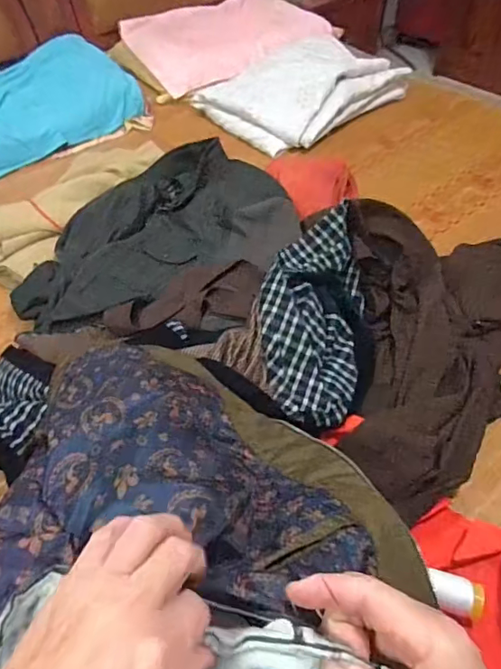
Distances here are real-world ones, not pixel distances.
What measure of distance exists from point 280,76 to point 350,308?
33.16 inches

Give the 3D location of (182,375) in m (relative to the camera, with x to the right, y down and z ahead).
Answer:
(-0.070, 0.042, 0.524)

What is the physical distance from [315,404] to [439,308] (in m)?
0.273

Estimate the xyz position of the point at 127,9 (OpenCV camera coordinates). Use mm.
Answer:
(-407, -1076, 1655)

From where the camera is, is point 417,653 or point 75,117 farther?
point 75,117

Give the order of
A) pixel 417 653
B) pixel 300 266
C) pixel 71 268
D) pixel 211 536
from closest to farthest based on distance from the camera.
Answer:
pixel 417 653
pixel 211 536
pixel 300 266
pixel 71 268

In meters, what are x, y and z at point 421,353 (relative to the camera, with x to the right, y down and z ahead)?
(0.262, 0.029, 0.787)

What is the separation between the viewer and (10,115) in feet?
4.272

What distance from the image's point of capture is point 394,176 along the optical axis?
1250mm

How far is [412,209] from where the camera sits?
1.169m

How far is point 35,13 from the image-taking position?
5.136ft

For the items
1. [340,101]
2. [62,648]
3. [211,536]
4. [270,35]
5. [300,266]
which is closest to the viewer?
[62,648]

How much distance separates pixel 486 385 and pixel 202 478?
53.3 cm

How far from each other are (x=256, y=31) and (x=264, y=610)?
5.857ft

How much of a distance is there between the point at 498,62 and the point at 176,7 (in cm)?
143.9

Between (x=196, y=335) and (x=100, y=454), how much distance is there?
33.1 centimetres

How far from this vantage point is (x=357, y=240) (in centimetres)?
83.5

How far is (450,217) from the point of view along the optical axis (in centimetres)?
114.2

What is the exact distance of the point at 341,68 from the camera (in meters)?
1.348

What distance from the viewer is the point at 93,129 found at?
135.5 centimetres

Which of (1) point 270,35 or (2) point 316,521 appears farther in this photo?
(1) point 270,35

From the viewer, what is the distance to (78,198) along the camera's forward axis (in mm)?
1053

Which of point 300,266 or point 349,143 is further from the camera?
point 349,143
